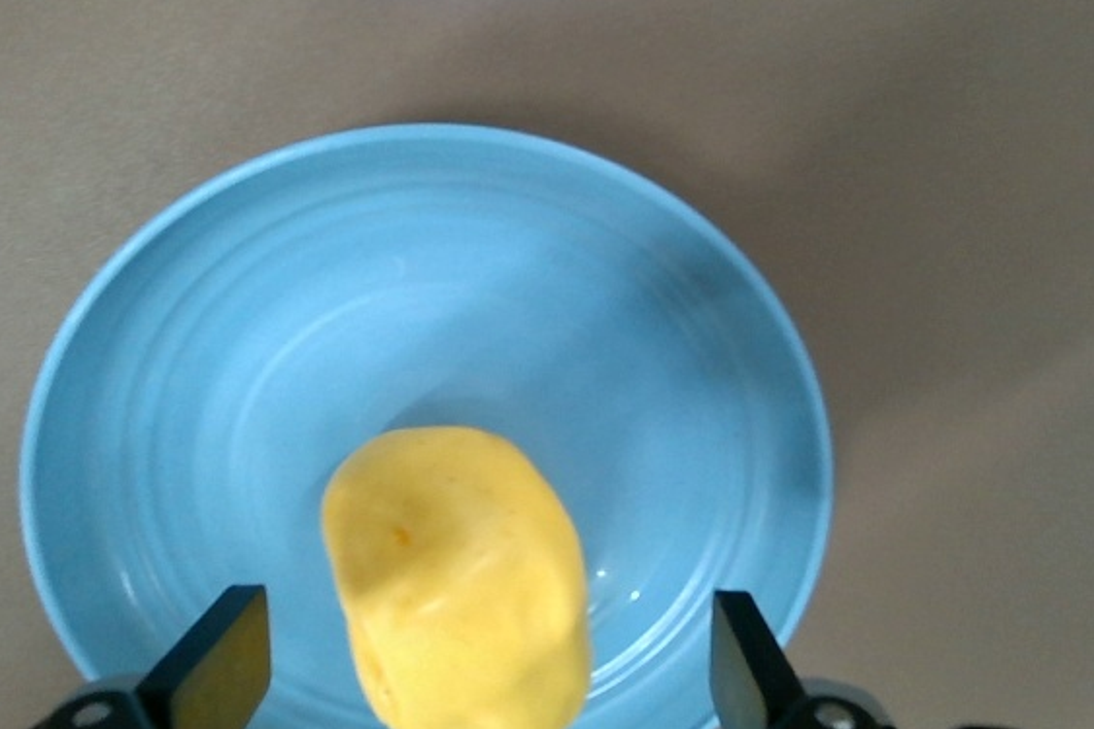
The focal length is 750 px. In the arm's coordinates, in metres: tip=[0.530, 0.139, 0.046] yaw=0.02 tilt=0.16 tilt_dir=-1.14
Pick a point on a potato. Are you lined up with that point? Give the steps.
Potato: pixel (461, 591)
Going straight down, the gripper lands at: (496, 578)
Offset right in the picture ≈ -0.008 m
Offset up in the picture ≈ -0.003 m
Picture right, in the arm's axes = (cos(yaw), sin(yaw)) = (cos(0.02), sin(0.02)) = (1.000, 0.020)
Picture up, in the arm's axes = (-sin(yaw), cos(yaw)) = (-0.020, 1.000)
Move = offset right * picture right + offset up * picture up = -0.008 * (1.000, 0.020) + (-0.003) * (-0.020, 1.000) = (-0.008, -0.003) m
New position = tip + move = (0.530, 0.139) + (-0.008, -0.003) = (0.522, 0.136) m
Length of the move = sqrt((-0.008)^2 + (-0.003)^2) = 0.009 m
Lined up (within 0.02 m)? 0.009 < 0.02, so yes
